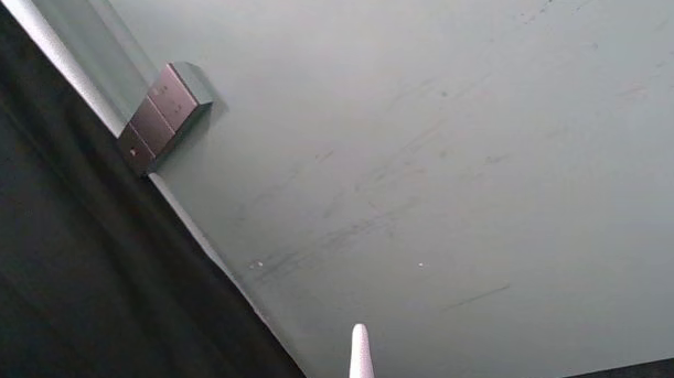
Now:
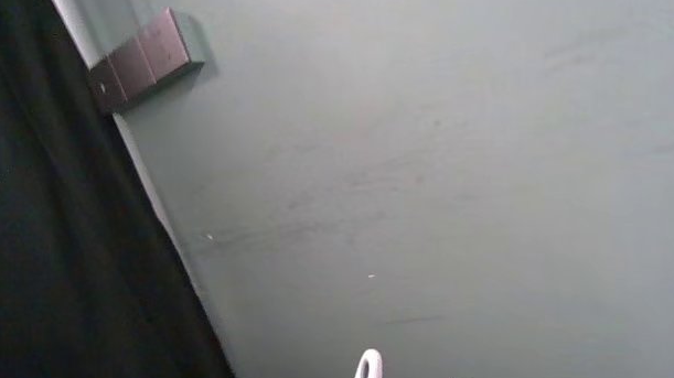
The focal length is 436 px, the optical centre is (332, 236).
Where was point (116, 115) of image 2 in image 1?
[151, 173]
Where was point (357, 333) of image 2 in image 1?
[427, 323]
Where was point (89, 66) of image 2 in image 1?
[117, 136]
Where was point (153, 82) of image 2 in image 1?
[173, 133]
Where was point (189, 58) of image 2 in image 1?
[197, 103]
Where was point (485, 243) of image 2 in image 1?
[528, 201]
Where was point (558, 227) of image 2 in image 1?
[602, 164]
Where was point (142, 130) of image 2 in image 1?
[177, 181]
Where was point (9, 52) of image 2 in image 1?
[49, 144]
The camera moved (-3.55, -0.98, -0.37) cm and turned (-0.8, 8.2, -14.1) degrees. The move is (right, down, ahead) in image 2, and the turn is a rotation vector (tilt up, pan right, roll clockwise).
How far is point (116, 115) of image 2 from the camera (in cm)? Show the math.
Match in image 1: (151, 173)
Lens distortion: small
With the camera's turn undone = (151, 173) rotated by (0.8, -8.2, 14.1) degrees = (97, 109)
Shift in x = 97 - 116 = -19 px
Pixels from centre = 97 - 332 = -235 px
Depth = (focal length * move right - pixels from centre * move ahead) / shift = (436 * (-3.55) - (-235) * (-0.37)) / (-19) = (-1547.8 - 86.95) / (-19) = -1634.75 / (-19) = 86.0 cm
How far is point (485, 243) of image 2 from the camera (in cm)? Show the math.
Match in image 1: (528, 201)
Lens distortion: small
With the camera's turn undone = (528, 201) rotated by (0.8, -8.2, 14.1) degrees = (461, 236)
Shift in x = 461 - 485 = -24 px
Pixels from centre = 461 - 332 = 129 px
Depth = (focal length * move right - pixels from centre * move ahead) / shift = (436 * (-3.55) - 129 * (-0.37)) / (-24) = (-1547.8 - (-47.73)) / (-24) = -1500.07 / (-24) = 62.5 cm
